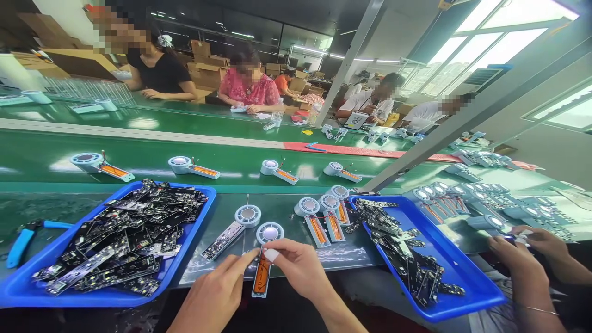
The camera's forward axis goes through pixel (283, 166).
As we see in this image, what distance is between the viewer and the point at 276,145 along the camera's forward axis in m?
0.74

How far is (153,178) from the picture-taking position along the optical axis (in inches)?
18.25

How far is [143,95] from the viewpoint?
0.94 metres

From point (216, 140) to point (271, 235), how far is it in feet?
1.72

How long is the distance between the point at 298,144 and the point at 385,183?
1.419 ft

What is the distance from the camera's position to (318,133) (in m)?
1.06

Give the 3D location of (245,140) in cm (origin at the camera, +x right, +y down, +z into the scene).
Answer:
(-18.1, -16.3, 68.6)

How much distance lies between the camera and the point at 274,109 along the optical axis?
979 millimetres

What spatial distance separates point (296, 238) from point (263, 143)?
0.56m

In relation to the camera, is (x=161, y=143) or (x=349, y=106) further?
(x=349, y=106)

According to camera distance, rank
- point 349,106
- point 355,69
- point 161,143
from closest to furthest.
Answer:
point 161,143 < point 349,106 < point 355,69

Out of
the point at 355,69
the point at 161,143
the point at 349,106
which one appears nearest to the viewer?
the point at 161,143

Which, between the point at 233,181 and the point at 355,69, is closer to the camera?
the point at 233,181

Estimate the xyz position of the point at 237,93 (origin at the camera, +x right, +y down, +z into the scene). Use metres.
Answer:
(-0.328, -0.701, 1.036)

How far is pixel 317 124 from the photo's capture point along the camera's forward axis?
3.338 ft

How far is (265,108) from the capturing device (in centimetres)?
100.4

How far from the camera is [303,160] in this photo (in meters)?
1.18

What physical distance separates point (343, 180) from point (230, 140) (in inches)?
21.82

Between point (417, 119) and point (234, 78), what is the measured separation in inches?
64.77

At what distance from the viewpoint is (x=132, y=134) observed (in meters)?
0.49

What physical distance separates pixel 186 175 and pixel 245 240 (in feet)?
1.10

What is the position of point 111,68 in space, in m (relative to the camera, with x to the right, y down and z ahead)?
(-1.527, -1.164, 1.281)
